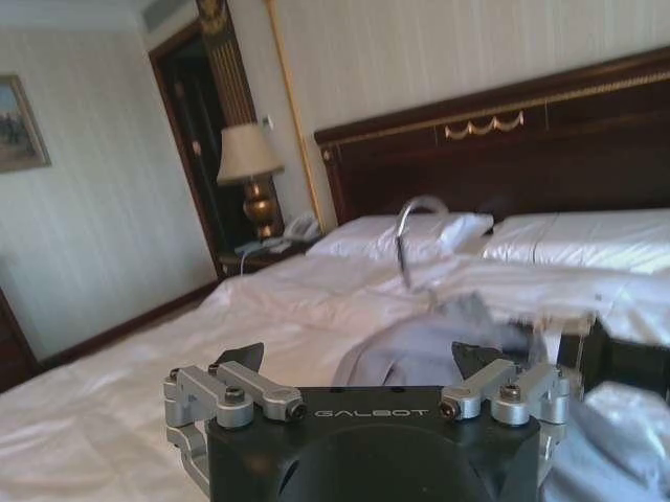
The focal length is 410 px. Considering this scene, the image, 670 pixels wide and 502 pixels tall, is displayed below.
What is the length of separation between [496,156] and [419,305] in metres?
0.964

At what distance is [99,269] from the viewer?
3.230m

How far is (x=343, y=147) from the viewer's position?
231.0 centimetres

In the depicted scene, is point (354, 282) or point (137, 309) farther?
point (137, 309)

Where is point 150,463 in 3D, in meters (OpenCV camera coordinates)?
(-0.381, 0.424, 0.835)

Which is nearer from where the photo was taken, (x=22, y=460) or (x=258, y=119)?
(x=22, y=460)

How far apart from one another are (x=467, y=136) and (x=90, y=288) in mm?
2946

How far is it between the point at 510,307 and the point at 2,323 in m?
2.785

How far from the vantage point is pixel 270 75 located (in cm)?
256.5

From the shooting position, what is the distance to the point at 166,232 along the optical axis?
11.835ft

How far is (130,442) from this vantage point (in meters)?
0.918

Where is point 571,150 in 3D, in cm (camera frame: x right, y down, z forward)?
(90.3, -41.1, 157.9)

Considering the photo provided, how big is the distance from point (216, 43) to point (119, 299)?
2.113 metres

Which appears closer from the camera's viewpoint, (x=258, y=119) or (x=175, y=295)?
(x=258, y=119)

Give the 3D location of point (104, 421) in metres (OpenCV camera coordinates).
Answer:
(-0.580, 0.414, 1.020)

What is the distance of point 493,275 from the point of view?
1.188m

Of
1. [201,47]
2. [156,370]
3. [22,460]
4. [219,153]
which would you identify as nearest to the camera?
[22,460]

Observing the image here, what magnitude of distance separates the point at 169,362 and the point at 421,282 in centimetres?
82.0

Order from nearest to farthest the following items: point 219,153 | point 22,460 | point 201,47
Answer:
point 22,460 < point 201,47 < point 219,153

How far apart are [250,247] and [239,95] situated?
1.065 m

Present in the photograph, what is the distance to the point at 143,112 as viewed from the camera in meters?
3.416

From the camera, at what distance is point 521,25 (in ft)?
5.185

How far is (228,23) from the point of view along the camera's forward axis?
262.6 centimetres
